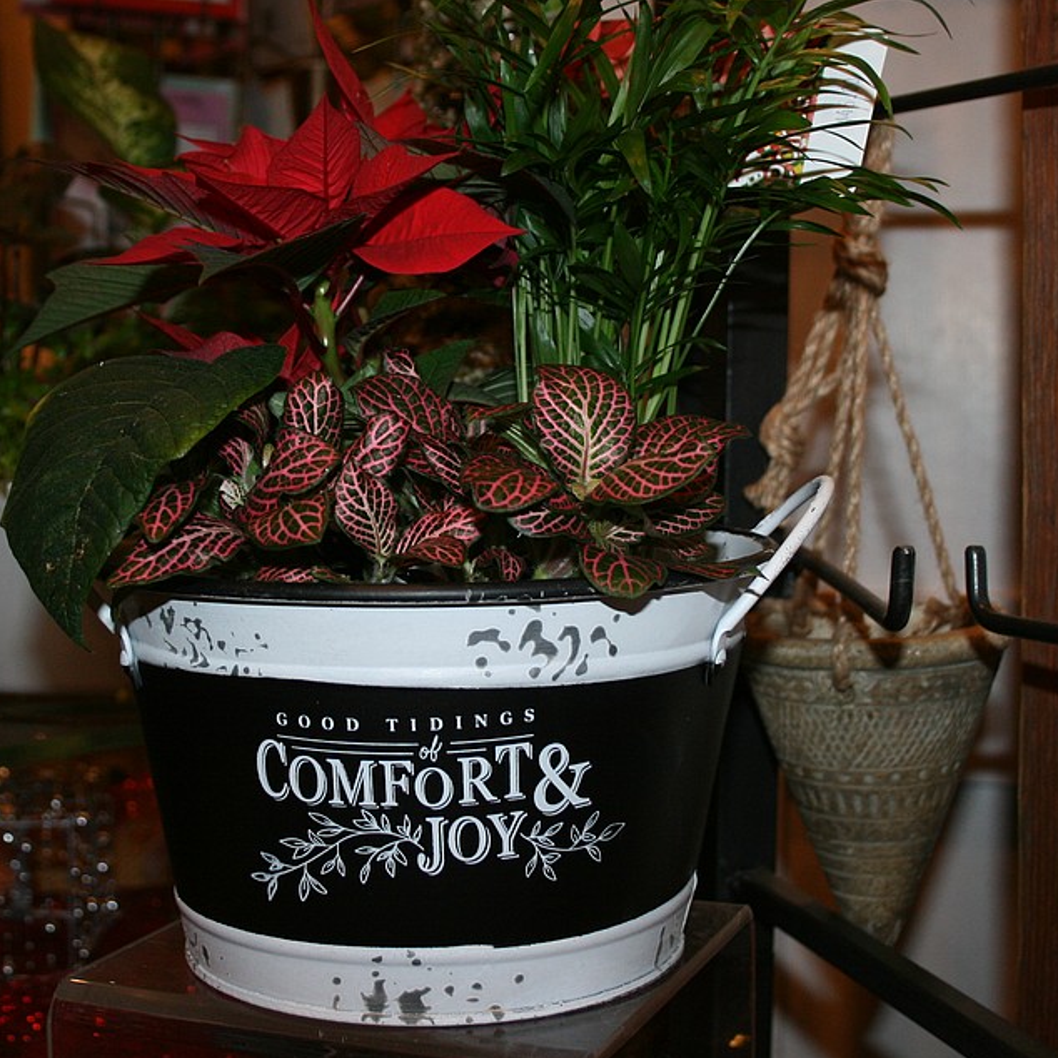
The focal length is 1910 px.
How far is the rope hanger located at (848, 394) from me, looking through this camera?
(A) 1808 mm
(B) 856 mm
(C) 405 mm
(B)
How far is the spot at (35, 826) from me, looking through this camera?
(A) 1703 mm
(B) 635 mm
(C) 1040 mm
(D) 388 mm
(C)
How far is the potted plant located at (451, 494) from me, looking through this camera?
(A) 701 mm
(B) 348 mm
(A)
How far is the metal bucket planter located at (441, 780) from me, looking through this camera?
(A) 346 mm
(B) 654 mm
(B)
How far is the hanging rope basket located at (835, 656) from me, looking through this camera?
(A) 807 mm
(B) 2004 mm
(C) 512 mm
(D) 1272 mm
(A)
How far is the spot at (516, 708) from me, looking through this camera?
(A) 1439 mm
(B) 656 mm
(B)
